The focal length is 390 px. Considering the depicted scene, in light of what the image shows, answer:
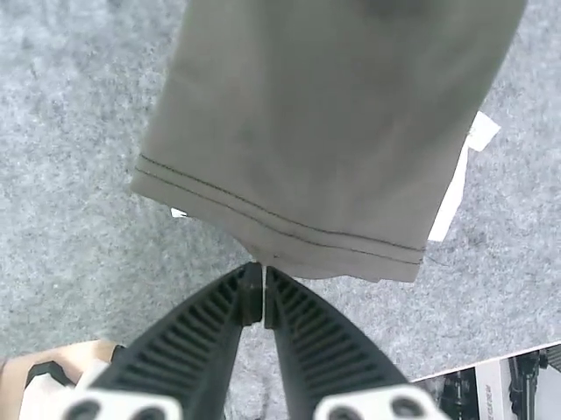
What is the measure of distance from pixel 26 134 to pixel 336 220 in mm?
184

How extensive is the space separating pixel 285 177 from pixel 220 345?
0.376ft

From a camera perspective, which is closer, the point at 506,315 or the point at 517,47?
the point at 517,47

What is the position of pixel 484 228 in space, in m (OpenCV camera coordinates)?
(0.139, 0.013, 0.281)

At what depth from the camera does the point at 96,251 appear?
0.817 ft

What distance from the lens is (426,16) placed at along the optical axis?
20.7 centimetres

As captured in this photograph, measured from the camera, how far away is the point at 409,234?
0.210 metres

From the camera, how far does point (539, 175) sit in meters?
0.277

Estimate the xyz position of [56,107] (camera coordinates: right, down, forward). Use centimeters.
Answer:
(-13.2, -5.9, 22.7)

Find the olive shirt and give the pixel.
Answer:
(334, 122)

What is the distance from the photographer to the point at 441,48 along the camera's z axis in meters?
0.210

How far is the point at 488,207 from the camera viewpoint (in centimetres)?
27.7

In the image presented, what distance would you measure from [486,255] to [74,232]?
278mm

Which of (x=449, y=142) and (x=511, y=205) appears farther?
(x=511, y=205)

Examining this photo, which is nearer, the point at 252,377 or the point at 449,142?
the point at 449,142

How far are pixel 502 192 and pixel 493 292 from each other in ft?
0.249

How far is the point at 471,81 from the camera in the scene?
0.699 ft

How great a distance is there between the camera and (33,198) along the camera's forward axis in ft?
0.778
